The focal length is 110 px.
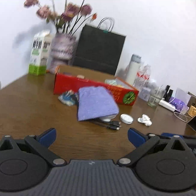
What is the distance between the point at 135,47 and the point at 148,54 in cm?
11.4

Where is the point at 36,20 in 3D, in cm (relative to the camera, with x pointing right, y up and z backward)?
(-38.7, 50.2, -51.3)

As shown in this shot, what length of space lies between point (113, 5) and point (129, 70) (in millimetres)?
457

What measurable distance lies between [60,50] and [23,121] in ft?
1.46

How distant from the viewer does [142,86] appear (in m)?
0.76

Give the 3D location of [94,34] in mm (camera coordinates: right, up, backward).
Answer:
(-13, 344, -542)

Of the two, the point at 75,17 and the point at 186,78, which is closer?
the point at 75,17

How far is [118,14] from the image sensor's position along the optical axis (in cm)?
58.0

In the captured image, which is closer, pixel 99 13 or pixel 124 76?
pixel 99 13

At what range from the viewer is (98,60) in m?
0.59

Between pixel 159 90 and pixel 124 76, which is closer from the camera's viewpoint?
pixel 159 90

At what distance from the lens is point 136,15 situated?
59.3cm

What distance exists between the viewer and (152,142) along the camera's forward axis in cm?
8.1

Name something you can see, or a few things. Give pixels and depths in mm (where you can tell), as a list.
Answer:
- purple cloth [95,104]: 286 mm
- red cardboard box [69,84]: 349 mm
- blue-white crumpled packet [68,99]: 321 mm
- black cable [107,124]
- white round disc [126,118]: 317 mm

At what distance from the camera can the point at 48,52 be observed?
0.49 metres

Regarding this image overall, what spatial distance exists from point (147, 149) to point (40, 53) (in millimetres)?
533

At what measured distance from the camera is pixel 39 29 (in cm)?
54.6

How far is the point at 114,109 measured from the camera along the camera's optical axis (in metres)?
0.28
